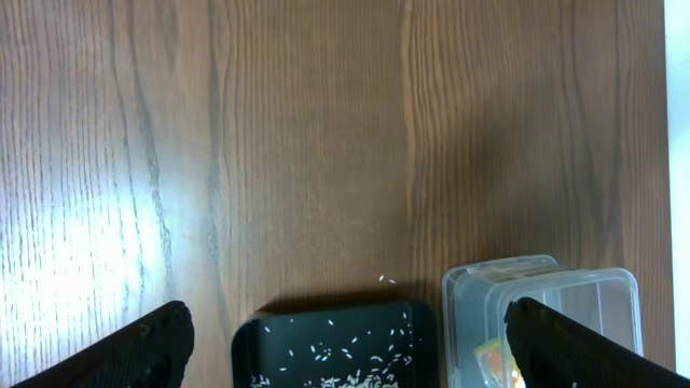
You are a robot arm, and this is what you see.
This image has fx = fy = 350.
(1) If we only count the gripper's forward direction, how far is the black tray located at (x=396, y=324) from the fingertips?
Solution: about 19.6 centimetres
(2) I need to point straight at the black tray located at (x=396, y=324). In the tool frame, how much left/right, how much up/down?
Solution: 5.1 centimetres right and 20.9 centimetres down
